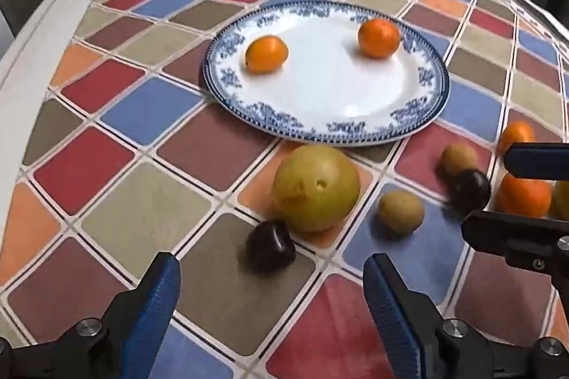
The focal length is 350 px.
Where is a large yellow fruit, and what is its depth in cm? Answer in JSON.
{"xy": [315, 184], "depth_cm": 17.3}
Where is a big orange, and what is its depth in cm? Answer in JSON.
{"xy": [526, 197], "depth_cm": 18.4}
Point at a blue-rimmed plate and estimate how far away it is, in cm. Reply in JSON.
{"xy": [331, 93], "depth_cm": 27.6}
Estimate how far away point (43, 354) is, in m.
0.063
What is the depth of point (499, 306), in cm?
16.7
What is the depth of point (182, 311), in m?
0.175
